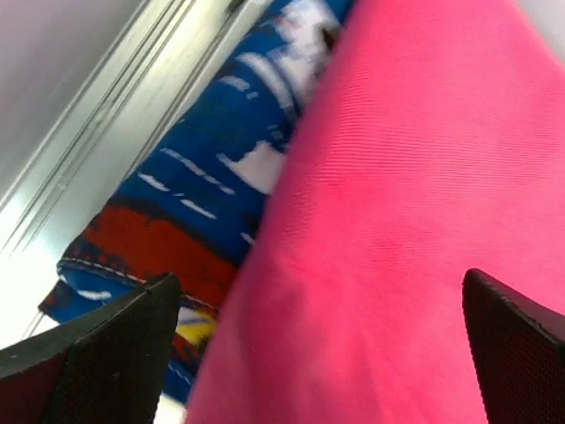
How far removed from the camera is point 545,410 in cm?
8.8

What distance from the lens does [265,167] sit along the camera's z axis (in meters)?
0.207

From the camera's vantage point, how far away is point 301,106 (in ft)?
0.714

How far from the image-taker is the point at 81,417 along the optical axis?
0.090 metres

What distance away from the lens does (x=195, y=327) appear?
0.621 ft

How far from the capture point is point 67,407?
8.6 centimetres

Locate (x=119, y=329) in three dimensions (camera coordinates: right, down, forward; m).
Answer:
(-0.034, 0.025, 0.106)

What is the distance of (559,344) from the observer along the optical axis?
0.277 ft

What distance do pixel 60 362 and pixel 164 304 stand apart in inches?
1.92

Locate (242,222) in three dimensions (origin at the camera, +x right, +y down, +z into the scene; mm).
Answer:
(-16, 4, 201)

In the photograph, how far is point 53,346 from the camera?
93mm

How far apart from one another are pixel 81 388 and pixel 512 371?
0.090 metres

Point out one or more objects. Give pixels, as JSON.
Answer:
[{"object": "pink cloth", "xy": [455, 234]}]
